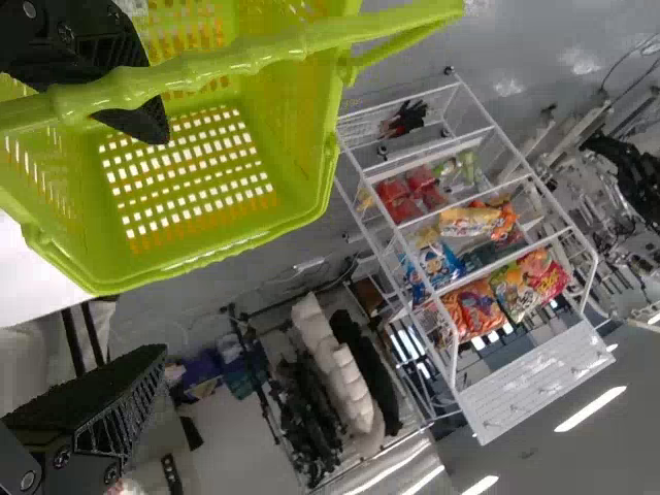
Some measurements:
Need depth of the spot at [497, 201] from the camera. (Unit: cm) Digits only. 175
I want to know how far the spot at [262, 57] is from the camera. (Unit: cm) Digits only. 22
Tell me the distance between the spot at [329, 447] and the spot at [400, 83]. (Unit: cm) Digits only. 257
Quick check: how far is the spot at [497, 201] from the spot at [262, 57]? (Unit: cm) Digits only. 171
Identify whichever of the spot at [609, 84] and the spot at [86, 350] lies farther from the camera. spot at [609, 84]
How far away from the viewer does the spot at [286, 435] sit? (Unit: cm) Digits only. 302
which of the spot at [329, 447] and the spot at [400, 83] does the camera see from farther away spot at [329, 447]
